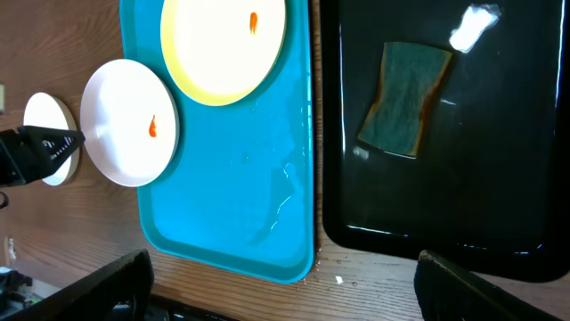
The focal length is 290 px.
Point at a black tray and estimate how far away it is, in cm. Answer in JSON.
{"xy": [466, 201], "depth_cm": 25.3}
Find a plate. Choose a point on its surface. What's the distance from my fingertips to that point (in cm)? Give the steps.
Where the fingertips would meet: at (281, 265), depth ≈ 9.5 cm
Plate: at (127, 102), depth ≈ 44.5 cm
Forward = object depth - fingertip depth = 44.5 - 9.5 = 35.0 cm
Right of the fingertips ≈ -23.9 cm
Down from the fingertips ≈ -12.3 cm
Distance = sqrt(forward^2 + right^2 + down^2) = sqrt(35.0^2 + (-23.9)^2 + (-12.3)^2) = 44.1 cm
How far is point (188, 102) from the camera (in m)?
0.402
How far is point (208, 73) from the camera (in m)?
0.372
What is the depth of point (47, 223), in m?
0.667
